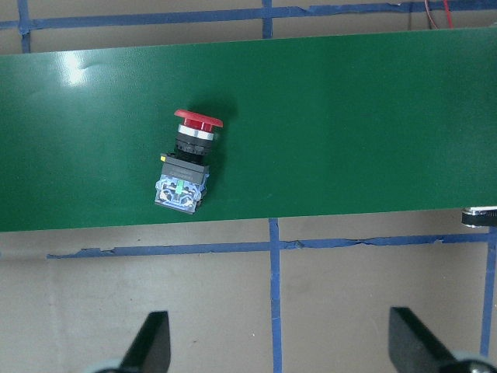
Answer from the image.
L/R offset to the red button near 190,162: 2.4 in left.
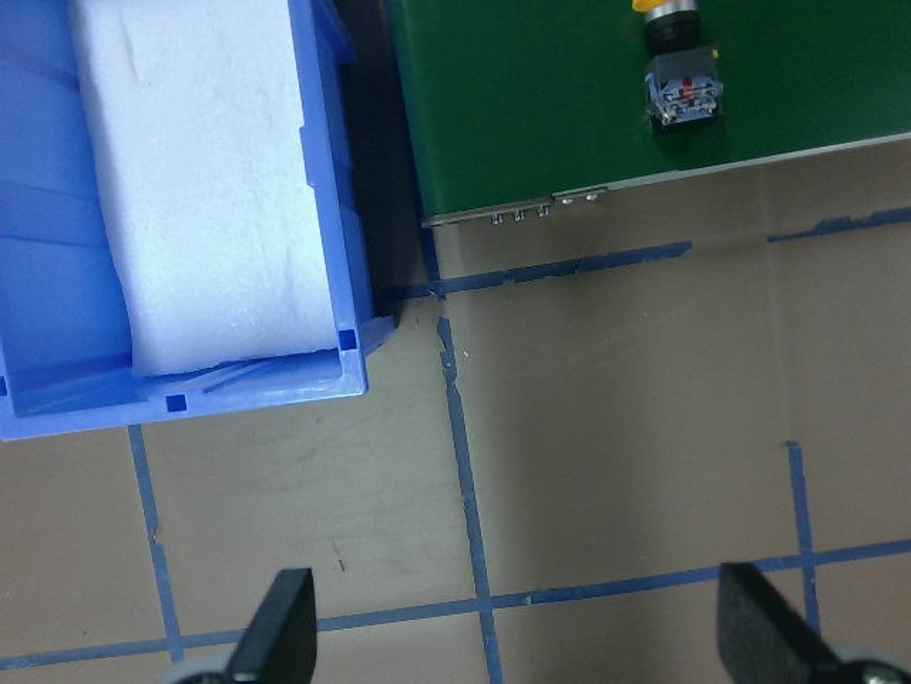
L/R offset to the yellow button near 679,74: 4.3 in right.
